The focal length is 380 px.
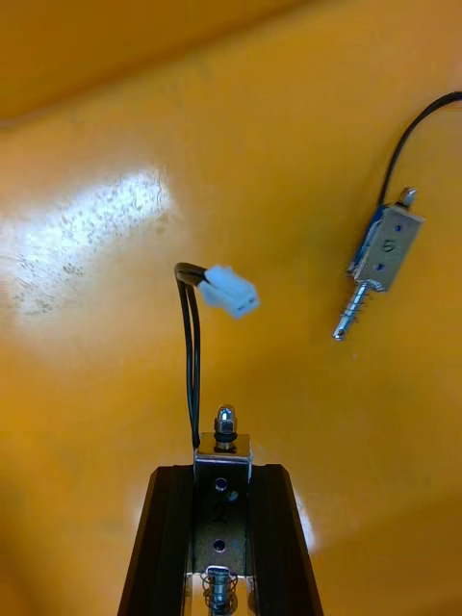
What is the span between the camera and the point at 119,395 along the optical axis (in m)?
0.16

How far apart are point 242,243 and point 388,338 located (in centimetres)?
7.3

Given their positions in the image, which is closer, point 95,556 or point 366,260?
point 366,260

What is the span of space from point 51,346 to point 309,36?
0.16 m

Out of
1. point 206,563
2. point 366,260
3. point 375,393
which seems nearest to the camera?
point 206,563

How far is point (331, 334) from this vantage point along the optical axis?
15.7cm

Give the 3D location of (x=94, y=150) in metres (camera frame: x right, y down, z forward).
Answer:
(-0.048, -0.057, 0.144)

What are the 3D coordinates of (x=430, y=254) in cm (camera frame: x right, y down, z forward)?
(8.5, -1.8, 15.3)

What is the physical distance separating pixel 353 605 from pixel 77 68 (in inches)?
10.08

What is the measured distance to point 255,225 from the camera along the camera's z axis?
15.0cm

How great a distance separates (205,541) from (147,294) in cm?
9.0

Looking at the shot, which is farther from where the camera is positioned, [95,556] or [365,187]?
[95,556]

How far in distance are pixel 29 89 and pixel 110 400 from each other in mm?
122

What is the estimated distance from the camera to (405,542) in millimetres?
172

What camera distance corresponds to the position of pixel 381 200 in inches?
5.83

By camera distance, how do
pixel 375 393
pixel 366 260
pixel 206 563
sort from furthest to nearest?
pixel 375 393, pixel 366 260, pixel 206 563

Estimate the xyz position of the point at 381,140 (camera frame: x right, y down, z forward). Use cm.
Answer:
(6.2, -6.2, 14.6)

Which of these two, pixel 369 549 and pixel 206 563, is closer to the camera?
pixel 206 563

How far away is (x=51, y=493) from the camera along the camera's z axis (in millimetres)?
165

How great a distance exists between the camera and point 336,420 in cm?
16.3

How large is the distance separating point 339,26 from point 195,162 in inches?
2.86

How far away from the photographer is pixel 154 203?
147 millimetres

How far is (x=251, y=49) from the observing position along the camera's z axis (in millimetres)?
140
